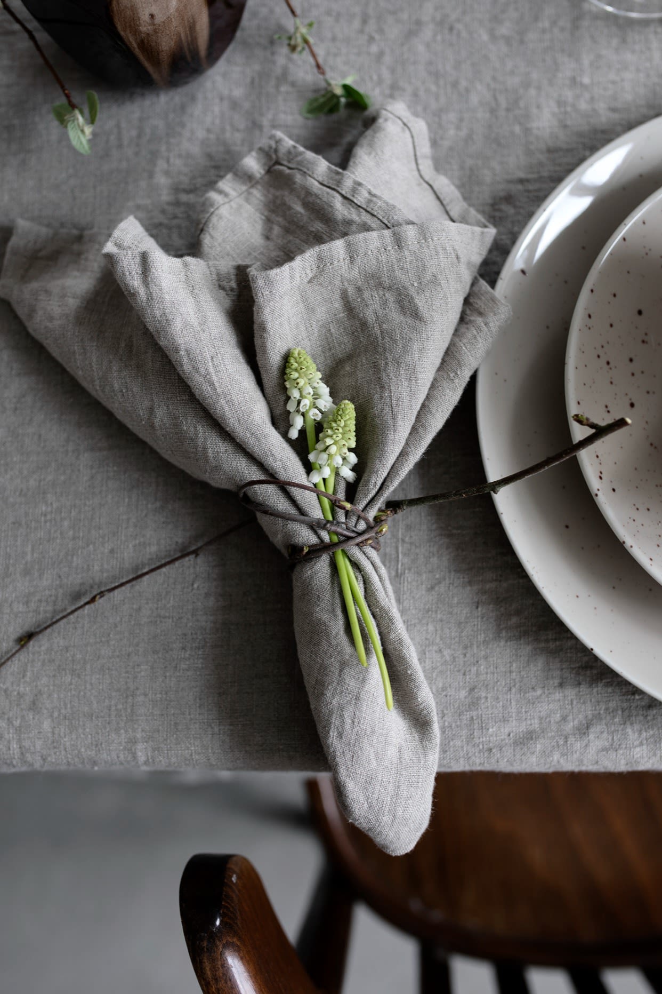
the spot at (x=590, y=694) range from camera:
44.9 cm
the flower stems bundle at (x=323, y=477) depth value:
42.3 cm
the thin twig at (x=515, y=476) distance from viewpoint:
39.9 cm
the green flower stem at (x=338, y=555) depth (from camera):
42.4 cm
